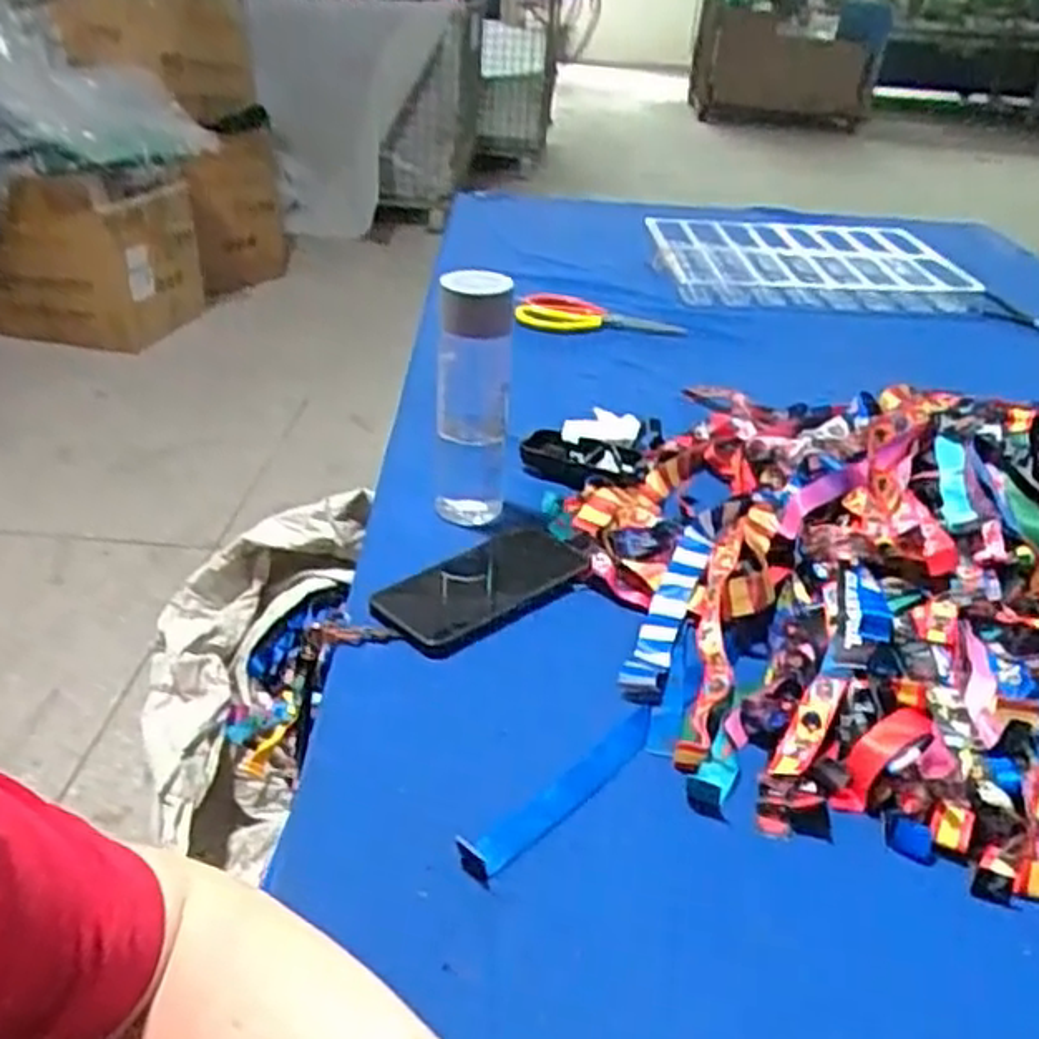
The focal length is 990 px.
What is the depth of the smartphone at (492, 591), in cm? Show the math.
Edges: (394, 632), (572, 545)
Actual span parallel to the image plane ~ 14.7 cm
Apparent span = sqrt((572 - 394)**2 + (632 - 545)**2) = 198 px
Distance from the camera = focal length * actual span / apparent span = 990 * 14.7 / 198 = 73.5 cm
